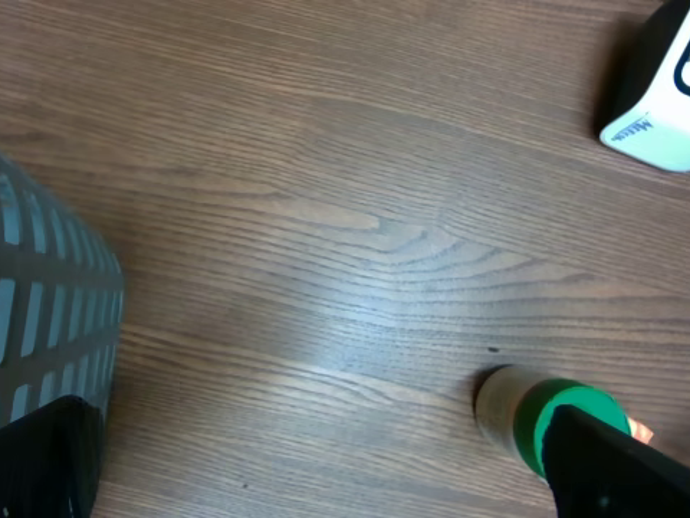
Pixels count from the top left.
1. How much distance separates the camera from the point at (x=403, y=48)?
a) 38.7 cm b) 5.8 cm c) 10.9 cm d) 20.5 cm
a
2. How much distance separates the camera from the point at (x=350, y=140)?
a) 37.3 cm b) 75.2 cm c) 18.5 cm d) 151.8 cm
a
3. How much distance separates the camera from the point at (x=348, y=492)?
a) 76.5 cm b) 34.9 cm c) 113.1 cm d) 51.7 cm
b
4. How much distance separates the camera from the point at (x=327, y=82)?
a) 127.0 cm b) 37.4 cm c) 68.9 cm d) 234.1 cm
b
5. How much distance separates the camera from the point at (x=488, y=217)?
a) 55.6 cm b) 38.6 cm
b
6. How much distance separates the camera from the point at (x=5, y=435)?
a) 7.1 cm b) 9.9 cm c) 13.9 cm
a
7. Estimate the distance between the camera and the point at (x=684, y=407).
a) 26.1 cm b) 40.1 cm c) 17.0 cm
b
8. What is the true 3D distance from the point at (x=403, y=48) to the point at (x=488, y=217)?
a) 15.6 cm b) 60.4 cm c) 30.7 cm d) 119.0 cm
a
